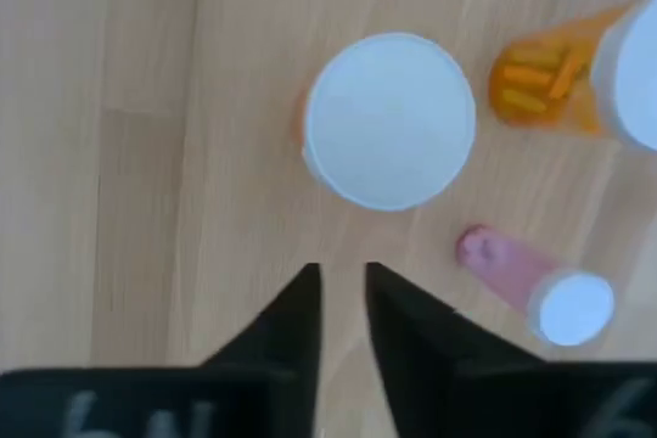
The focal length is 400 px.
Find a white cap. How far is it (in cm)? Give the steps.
Pixel: (392, 117)
Endpoints: (384, 210), (396, 33)
Size in the image = sqrt((396 - 384)**2 + (210 - 33)**2) = 177 px
Physical size ~ 4.4 cm
Distance = focal length * physical size / size in the image = 400 * 4.4 / 177 = 9.9 cm
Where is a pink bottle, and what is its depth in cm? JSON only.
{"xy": [562, 296], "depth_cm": 12.5}
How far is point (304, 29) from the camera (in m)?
0.15
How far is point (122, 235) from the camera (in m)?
0.21
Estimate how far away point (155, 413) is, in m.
0.04
